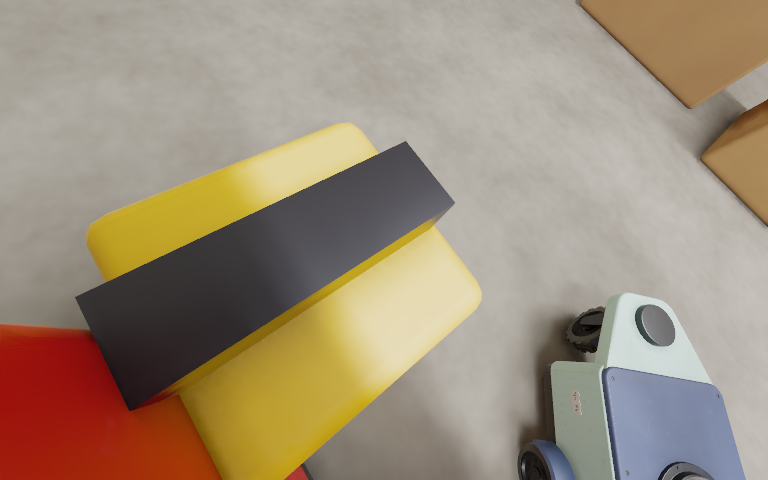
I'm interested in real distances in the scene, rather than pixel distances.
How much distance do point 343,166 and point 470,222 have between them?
0.69 meters

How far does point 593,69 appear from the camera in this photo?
4.877 feet

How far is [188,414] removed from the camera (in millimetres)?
245

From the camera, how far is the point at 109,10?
941 mm

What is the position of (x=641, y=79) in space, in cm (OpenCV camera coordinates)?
(143.8, -89.6, 156.1)

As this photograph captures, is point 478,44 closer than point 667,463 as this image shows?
No

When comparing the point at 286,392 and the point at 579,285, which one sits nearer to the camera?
the point at 286,392

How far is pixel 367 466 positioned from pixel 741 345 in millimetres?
1433

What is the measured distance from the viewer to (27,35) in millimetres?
844

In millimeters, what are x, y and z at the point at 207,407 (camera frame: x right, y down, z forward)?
(-157, 149, 248)

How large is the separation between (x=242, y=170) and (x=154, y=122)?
770mm

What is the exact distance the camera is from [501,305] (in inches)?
34.69

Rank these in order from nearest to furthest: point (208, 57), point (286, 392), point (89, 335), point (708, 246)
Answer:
point (89, 335) < point (286, 392) < point (208, 57) < point (708, 246)

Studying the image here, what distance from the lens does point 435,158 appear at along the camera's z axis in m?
1.03

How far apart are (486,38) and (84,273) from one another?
5.781 ft

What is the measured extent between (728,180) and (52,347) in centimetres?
223.5

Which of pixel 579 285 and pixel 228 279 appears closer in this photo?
pixel 228 279

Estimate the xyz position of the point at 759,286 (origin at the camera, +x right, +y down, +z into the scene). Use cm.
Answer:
(158.4, 19.6, 118.0)

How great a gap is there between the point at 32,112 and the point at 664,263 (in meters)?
2.15

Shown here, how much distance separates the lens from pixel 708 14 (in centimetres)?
134.3

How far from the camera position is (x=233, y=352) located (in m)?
0.24

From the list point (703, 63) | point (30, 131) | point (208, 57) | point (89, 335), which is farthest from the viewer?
point (703, 63)

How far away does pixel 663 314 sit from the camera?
0.69m
